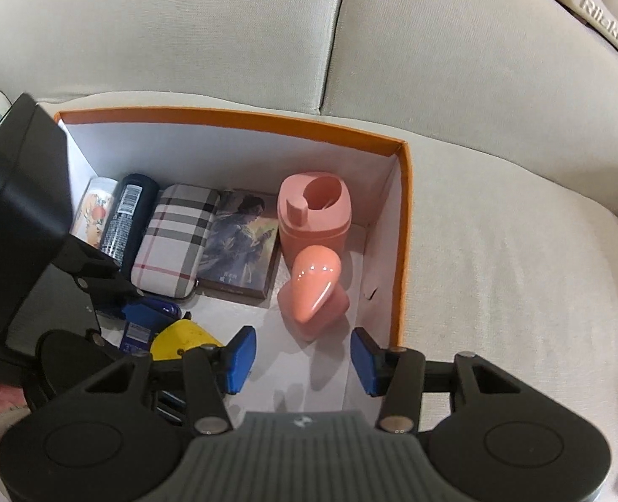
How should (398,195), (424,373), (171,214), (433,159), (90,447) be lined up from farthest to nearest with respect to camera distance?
(433,159) → (171,214) → (398,195) → (424,373) → (90,447)

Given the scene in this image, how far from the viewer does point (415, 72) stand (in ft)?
0.996

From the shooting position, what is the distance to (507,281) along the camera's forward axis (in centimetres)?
29.2

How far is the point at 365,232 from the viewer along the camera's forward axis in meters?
0.299

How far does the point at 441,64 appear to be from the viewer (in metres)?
0.285

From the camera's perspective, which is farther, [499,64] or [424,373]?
[499,64]

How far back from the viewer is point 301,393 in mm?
228

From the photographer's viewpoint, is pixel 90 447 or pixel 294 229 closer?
pixel 90 447

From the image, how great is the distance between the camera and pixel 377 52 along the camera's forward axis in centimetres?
29.3

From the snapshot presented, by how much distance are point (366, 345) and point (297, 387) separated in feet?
0.478

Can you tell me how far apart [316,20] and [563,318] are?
43.2 centimetres

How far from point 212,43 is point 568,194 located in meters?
0.557

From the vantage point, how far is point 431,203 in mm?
333

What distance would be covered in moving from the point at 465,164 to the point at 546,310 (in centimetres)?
20.9

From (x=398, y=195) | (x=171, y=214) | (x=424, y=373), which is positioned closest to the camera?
(x=424, y=373)

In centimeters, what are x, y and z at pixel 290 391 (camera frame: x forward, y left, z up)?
(22.8, 1.5, -11.0)

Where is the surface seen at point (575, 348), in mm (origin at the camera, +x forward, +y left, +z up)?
(251, -305, -109)

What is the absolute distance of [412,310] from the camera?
10.59 inches

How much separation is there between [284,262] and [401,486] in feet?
0.800

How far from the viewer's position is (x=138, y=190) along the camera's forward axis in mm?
273

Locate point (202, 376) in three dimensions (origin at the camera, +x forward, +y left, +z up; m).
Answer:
(0.074, 0.028, -0.033)

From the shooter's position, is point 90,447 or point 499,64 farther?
point 499,64

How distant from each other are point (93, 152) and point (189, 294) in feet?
0.606
